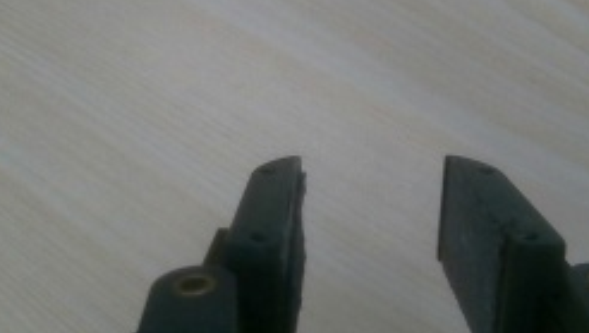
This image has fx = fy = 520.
Please report the distance between the lens and the point at (343, 130). (Unit: centimeters) Use a full sentence. Answer: Along the camera's viewing axis, the point at (343, 130) is 16.2cm out.
Tell me if the point at (63, 97) is nearer to the camera than 9cm. Return a boolean. Answer: false
Not the pixel distance, the real one: how far is the point at (331, 168) from the point at (520, 307) (centimeters)? Use a full sentence. Answer: As the crow flies, the point at (331, 168) to the point at (520, 307) is 9.2cm.
Compute the depth of the point at (520, 307) in camera coordinates. (Unit: centimeters) Use a full sentence. Answer: Measured from the camera, the point at (520, 307) is 7.1cm away.
Could you estimate how far the point at (575, 164) is from the camera (centimeters)? Use a full sentence. Answer: Measured from the camera, the point at (575, 164) is 14.9cm away.
What's the spatial distance between the point at (286, 207) and the point at (63, 97) (centimeters)? Use a full sentence. Answer: Measured in 3D, the distance from the point at (286, 207) to the point at (63, 97) is 12.4cm.
